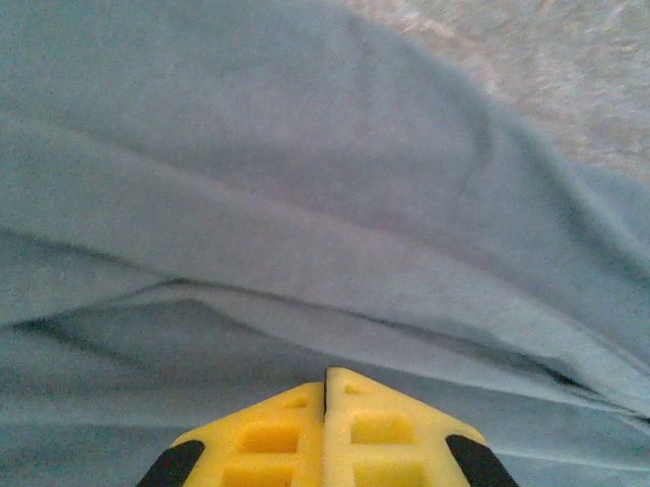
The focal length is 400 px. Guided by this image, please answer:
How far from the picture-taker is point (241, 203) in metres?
0.130

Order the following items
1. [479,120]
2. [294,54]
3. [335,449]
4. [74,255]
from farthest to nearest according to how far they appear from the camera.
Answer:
[479,120] → [294,54] → [74,255] → [335,449]

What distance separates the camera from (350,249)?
139 millimetres

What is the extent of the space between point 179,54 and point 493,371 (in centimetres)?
16.3

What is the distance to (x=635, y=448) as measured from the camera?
17.9cm

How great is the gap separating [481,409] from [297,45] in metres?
0.159

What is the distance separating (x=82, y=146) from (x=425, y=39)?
134 millimetres

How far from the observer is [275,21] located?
144mm

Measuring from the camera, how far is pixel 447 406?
15.7cm

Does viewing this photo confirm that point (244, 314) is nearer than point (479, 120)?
Yes

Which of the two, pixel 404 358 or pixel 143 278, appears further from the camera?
pixel 404 358

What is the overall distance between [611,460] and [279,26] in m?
0.228

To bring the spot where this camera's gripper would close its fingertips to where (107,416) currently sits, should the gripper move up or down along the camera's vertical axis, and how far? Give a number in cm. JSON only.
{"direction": "down", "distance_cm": 1.9}

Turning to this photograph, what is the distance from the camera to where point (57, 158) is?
0.119 meters

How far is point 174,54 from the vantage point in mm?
134

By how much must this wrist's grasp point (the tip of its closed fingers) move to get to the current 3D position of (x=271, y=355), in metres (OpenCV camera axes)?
(-0.018, 0.004, 0.044)

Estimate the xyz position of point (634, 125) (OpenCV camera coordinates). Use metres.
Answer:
(0.158, -0.060, 0.199)

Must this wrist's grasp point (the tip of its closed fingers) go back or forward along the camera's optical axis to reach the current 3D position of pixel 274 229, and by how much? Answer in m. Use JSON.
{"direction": "forward", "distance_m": 0.039}

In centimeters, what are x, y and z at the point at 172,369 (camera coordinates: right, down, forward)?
(-4.8, 4.1, 13.0)

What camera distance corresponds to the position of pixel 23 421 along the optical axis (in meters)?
0.118

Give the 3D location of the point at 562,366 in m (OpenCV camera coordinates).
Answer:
(0.099, 0.050, 0.162)

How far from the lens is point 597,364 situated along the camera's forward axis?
161 millimetres

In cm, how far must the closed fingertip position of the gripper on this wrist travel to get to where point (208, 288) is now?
5.6

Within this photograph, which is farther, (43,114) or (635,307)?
(635,307)

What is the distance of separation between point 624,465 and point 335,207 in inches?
6.84

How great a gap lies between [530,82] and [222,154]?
141 mm

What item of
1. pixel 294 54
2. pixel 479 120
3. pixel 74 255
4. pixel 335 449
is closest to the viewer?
pixel 335 449
